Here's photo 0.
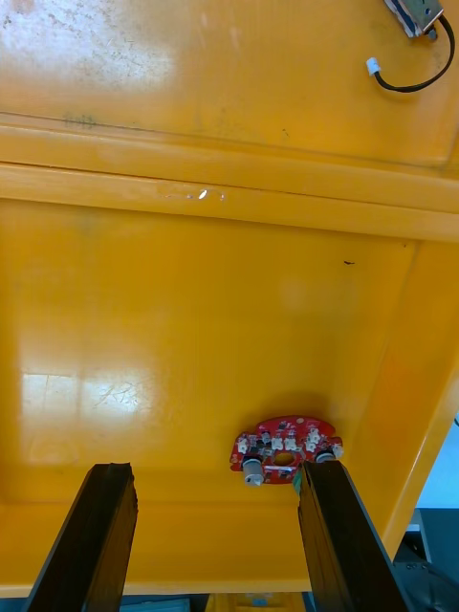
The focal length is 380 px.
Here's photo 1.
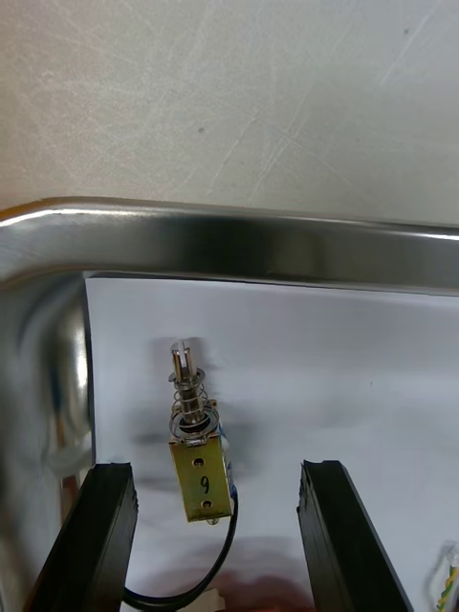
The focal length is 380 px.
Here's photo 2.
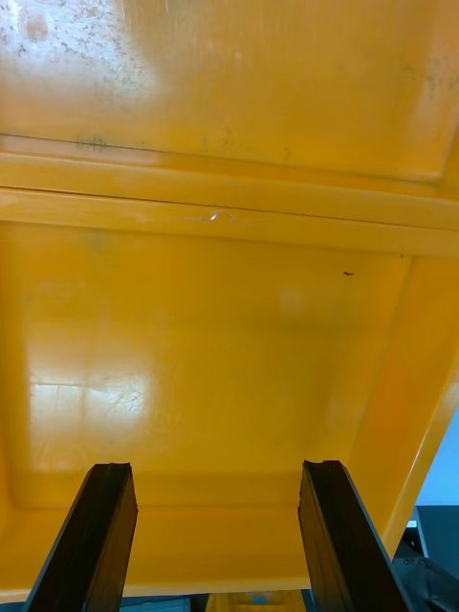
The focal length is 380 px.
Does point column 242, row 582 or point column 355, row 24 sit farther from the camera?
point column 242, row 582
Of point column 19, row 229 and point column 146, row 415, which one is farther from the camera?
point column 146, row 415
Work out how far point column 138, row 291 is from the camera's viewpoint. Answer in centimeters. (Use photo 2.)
26.2
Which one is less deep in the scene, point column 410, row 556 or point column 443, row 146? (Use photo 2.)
point column 443, row 146
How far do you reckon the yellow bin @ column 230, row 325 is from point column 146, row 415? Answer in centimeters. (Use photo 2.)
10.4
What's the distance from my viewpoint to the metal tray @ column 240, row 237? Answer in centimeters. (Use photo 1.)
6.4
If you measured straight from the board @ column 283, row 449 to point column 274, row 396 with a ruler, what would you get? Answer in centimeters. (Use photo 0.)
4.7
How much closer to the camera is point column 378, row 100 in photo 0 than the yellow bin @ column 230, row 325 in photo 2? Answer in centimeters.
5.8
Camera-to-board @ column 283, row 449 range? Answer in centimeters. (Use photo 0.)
30.7
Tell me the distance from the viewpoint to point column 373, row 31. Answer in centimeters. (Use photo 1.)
8.1
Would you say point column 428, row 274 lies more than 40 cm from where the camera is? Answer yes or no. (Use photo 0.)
No.
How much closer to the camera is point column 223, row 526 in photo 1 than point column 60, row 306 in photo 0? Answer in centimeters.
12.8
